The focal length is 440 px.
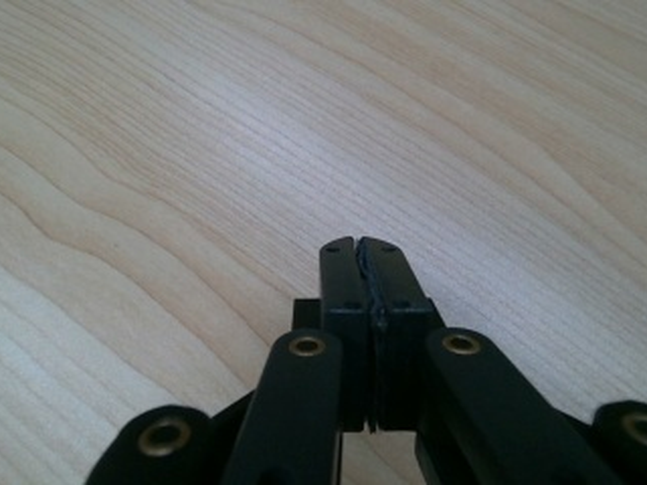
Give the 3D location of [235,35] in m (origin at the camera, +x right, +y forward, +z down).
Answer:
(-0.035, 0.173, -0.082)

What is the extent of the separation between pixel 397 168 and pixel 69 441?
5.05 inches

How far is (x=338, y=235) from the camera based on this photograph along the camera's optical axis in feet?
0.464

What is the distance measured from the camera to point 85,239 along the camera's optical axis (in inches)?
5.56

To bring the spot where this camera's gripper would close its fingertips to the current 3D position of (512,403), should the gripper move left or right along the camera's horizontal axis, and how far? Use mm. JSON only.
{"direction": "right", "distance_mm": 18}

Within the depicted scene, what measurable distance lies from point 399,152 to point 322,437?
0.116 metres

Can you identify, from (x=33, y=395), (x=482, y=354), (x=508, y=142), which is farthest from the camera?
(x=508, y=142)

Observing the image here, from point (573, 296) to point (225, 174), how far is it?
0.117m

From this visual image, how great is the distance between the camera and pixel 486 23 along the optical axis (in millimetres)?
174

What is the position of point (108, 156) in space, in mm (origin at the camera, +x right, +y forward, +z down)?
(-76, 153, -30)

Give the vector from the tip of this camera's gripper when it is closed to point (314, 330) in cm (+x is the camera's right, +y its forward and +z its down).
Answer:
(-0.9, -3.6, 0.7)

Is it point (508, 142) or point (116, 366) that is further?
point (508, 142)

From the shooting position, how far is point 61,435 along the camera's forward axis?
120mm

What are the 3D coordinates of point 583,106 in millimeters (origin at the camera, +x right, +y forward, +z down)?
(94, 159, -49)

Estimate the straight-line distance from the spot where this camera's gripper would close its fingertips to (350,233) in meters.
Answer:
0.031

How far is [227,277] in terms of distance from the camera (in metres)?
0.136

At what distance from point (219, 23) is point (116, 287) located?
11.2 centimetres

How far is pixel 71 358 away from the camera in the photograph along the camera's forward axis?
0.417 ft

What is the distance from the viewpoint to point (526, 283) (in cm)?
13.5

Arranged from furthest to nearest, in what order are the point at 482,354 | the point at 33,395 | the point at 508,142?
the point at 508,142
the point at 33,395
the point at 482,354

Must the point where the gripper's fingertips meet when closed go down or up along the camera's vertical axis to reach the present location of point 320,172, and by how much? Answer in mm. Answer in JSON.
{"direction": "up", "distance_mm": 32}

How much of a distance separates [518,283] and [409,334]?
7.4 cm

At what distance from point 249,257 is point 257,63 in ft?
0.259

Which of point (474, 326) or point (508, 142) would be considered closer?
point (474, 326)

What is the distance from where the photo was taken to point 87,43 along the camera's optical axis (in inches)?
6.78

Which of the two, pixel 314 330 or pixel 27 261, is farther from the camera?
pixel 27 261

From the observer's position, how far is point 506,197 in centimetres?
14.6
